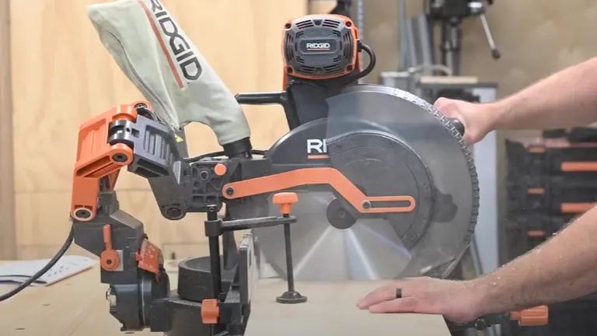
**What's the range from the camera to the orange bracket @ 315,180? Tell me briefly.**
Somewhere near 1.191m.

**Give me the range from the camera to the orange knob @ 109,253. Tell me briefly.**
Roughly 1.189m.

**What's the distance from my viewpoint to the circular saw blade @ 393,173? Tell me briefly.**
It's roughly 1.192m from the lens.

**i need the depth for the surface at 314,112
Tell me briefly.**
1.237m.

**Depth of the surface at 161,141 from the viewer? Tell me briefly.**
About 1.160m.

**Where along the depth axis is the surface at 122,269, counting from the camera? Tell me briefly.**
Roughly 1.193m.

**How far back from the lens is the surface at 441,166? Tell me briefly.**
I'd say 1.198m.

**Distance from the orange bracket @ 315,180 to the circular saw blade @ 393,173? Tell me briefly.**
I'd say 0.099m.

